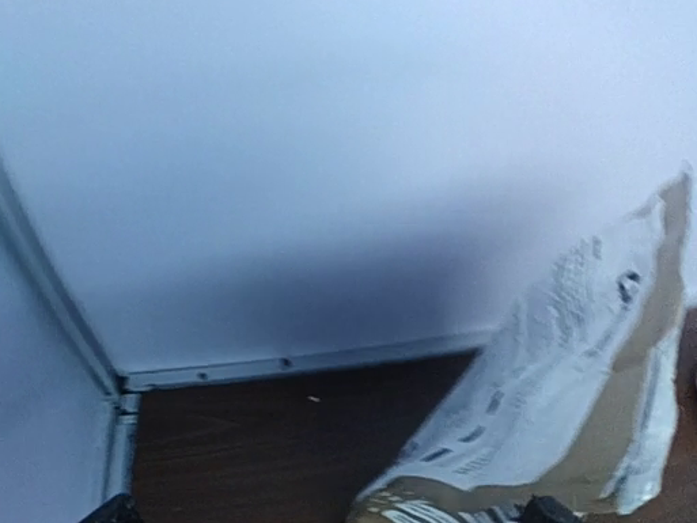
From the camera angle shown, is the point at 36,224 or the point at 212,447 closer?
the point at 36,224

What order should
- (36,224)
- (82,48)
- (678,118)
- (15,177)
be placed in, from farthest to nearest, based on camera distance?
(678,118)
(36,224)
(15,177)
(82,48)

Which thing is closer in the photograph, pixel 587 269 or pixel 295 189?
pixel 587 269

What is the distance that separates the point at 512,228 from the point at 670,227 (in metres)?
0.229

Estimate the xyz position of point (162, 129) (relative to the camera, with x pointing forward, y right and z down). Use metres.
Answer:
(0.328, -0.144, -0.105)

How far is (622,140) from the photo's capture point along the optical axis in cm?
39.9

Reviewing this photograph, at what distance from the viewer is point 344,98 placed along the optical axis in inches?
13.40

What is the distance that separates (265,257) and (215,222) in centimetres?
6.2

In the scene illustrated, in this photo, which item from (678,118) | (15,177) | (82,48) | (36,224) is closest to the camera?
(82,48)

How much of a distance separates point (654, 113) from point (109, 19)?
0.491 meters

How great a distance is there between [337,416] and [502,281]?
236 mm

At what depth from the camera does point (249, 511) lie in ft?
1.230

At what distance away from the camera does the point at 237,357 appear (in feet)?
1.682

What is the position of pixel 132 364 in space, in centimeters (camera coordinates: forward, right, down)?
(49.3, -25.7, 12.1)

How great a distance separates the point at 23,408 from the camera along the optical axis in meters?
0.320

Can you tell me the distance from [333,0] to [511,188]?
9.45 inches

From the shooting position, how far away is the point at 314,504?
38.2 centimetres

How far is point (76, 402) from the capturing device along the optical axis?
41.1cm

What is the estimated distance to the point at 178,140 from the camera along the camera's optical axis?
0.338 meters

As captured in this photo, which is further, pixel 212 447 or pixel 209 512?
pixel 212 447

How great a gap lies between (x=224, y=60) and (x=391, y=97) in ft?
0.429

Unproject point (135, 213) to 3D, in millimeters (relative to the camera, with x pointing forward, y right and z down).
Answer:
(372, -187, -44)

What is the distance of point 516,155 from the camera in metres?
0.397
